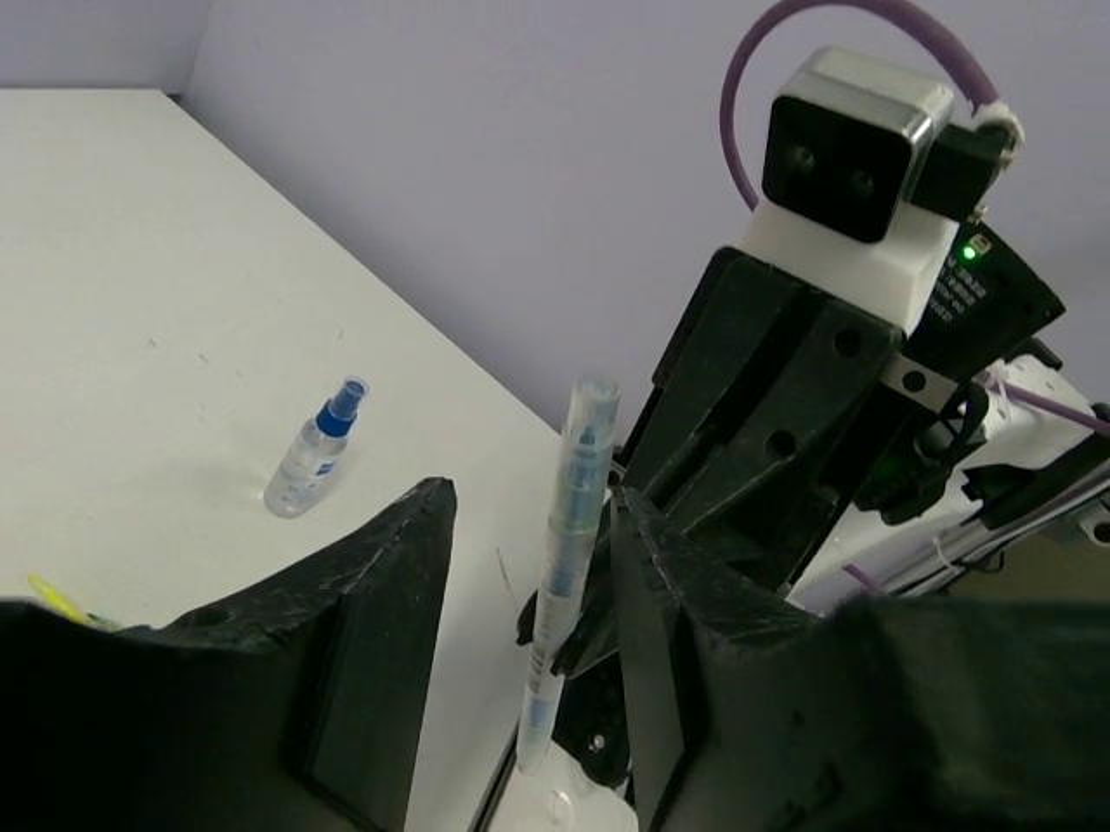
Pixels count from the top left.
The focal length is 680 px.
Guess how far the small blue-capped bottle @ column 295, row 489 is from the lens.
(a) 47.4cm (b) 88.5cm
a
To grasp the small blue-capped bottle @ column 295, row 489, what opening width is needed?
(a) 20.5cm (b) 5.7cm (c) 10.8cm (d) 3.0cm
d
